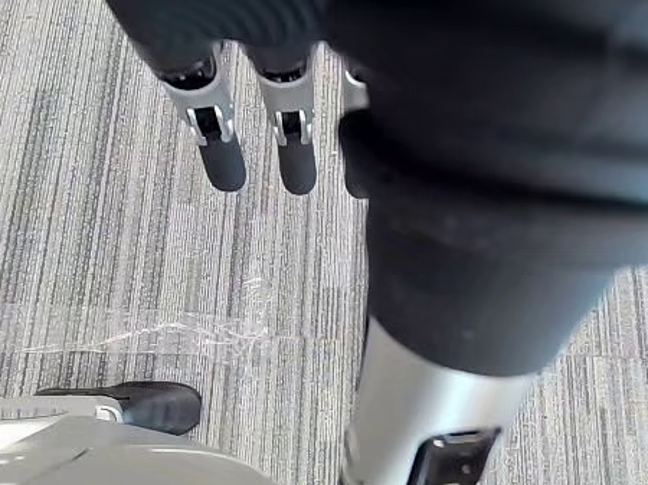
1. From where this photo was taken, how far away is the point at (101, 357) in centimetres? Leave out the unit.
53.6
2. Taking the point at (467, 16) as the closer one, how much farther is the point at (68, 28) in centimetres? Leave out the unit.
56.4
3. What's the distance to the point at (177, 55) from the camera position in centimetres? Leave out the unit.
8.3
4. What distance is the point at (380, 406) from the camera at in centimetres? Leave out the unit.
7.9
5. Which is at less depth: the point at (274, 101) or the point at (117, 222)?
point at (274, 101)
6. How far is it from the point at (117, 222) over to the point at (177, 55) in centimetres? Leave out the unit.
54.3
